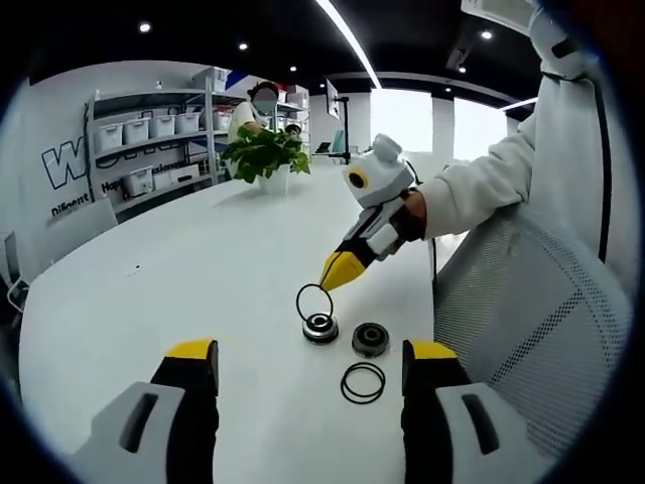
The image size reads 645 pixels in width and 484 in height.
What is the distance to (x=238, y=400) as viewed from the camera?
16.2 centimetres

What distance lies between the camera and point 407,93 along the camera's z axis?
425.1cm

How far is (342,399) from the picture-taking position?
16.8 cm

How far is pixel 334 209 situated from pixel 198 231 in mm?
431

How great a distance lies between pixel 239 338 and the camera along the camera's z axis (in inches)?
9.37

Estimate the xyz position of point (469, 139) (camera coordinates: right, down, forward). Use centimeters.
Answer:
(401.9, -284.2, 410.3)

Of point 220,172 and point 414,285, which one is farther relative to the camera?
point 220,172

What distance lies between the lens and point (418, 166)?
5.012 metres

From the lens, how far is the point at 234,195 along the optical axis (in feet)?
3.013

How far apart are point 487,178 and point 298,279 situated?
33.9 cm

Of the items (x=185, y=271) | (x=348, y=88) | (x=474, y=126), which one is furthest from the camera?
(x=348, y=88)

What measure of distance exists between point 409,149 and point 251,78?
13.881ft

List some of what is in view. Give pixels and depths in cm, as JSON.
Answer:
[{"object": "potted plant", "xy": [264, 155], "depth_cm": 78.2}]

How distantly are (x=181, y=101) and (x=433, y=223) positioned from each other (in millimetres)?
3085

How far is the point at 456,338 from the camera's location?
221 mm

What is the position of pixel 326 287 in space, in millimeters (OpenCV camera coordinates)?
(8, 45, 225)

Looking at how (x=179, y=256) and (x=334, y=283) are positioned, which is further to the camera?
(x=179, y=256)

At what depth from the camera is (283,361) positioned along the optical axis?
0.211 metres
